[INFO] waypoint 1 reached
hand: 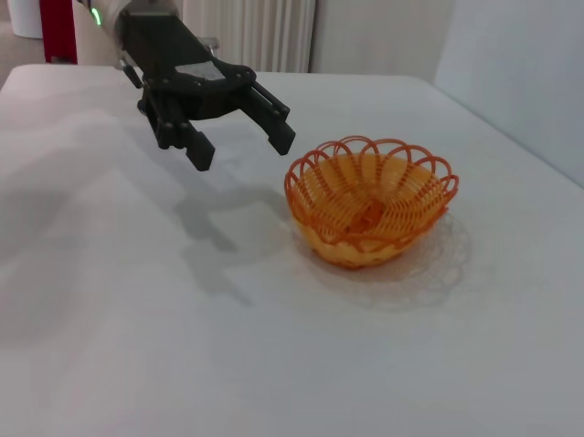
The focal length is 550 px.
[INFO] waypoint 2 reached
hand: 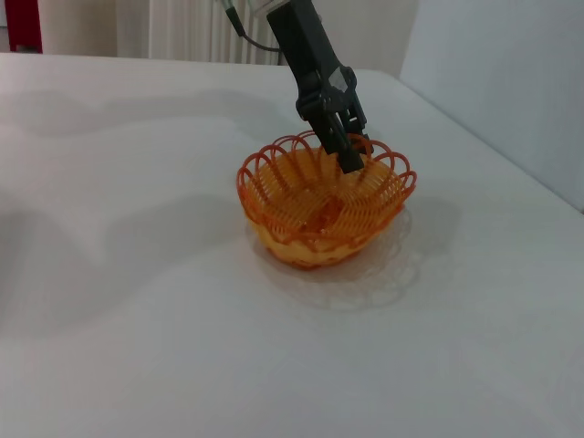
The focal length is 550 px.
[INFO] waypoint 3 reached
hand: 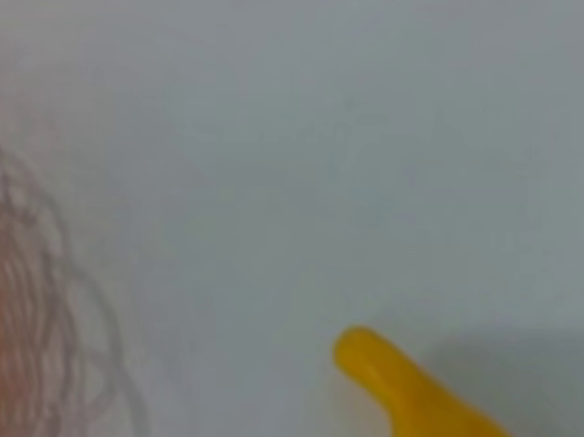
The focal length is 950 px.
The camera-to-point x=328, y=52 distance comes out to thirty centimetres.
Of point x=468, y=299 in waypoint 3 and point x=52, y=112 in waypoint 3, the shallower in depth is point x=468, y=299 in waypoint 3.
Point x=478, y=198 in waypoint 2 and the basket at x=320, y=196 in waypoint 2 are seventeen centimetres apart.
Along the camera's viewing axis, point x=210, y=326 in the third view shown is twenty-six centimetres out.
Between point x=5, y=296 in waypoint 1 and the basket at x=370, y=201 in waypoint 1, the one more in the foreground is point x=5, y=296 in waypoint 1.
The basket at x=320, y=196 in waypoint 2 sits forty-seven centimetres from the camera.
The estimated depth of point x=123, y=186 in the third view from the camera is twenty-nine centimetres.
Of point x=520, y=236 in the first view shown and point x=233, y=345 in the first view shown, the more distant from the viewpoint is point x=520, y=236 in the first view shown.
